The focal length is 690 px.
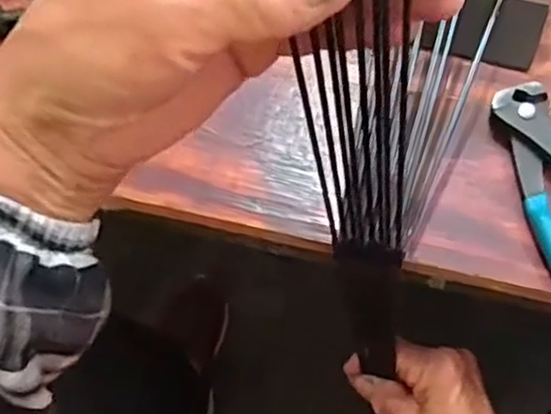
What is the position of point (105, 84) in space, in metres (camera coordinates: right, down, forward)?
(-0.048, -0.036, 0.220)

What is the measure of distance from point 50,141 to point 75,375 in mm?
744

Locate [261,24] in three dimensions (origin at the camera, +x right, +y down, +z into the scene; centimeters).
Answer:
(-0.3, -5.5, 21.8)

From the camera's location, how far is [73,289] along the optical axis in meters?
0.257

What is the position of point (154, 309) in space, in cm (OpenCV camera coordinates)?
(-20.1, 17.9, 123.3)

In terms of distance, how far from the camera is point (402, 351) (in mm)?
422

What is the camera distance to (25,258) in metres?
0.244

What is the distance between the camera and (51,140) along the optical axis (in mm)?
237

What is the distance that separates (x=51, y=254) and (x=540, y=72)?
283mm

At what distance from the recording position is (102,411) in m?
0.935

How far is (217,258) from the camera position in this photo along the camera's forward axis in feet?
4.055

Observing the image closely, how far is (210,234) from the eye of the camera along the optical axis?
121.9 centimetres

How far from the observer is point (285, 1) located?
0.216 m

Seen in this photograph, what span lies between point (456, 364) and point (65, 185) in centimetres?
25.7

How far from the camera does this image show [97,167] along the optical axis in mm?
252
